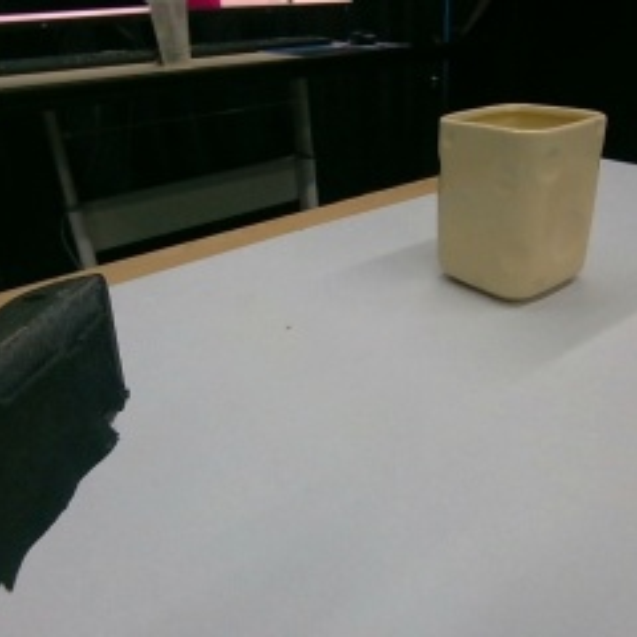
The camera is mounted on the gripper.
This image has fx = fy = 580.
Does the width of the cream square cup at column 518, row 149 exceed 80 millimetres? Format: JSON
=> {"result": true}
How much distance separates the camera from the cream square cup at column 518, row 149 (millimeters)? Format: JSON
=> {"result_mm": 325}
